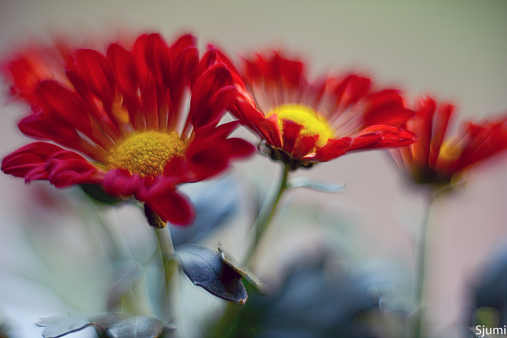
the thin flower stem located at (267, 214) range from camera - 11.3 cm
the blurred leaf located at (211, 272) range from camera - 8.8 cm
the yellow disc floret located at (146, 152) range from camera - 10.6 cm
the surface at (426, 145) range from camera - 11.7 cm
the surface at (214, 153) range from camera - 8.1 cm
